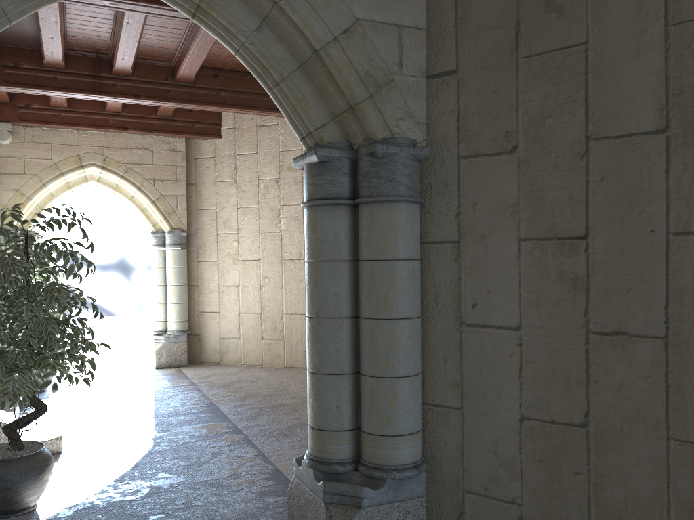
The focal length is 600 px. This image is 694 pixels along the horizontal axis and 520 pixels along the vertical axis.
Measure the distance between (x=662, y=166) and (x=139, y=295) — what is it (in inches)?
333

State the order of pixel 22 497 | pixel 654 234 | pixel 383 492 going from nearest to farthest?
pixel 654 234 → pixel 383 492 → pixel 22 497

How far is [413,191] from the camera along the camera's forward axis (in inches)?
93.6

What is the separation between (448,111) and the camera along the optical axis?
243 centimetres

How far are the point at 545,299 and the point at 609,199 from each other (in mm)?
417

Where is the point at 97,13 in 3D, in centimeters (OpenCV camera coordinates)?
(-201, -222, 484)

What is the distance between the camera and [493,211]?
2.33m

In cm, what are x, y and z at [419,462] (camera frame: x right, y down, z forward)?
(29, 71, 242)

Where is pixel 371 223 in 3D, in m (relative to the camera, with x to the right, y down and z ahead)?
(0.10, -0.25, 2.37)

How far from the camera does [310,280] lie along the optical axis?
2.48 meters

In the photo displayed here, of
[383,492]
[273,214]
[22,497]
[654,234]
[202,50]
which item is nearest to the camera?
[654,234]

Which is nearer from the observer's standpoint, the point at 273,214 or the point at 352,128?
the point at 352,128

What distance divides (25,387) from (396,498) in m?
1.96

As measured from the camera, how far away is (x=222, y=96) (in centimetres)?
625

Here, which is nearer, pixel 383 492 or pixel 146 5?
pixel 383 492

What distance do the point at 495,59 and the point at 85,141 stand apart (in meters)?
6.21

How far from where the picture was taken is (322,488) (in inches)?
93.9

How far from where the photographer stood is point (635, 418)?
205cm

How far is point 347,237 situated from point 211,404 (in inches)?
142

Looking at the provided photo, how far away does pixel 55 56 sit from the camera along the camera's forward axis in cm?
530

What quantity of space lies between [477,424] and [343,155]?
1.21 m

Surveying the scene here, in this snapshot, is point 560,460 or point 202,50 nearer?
point 560,460

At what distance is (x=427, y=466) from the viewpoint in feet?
8.37
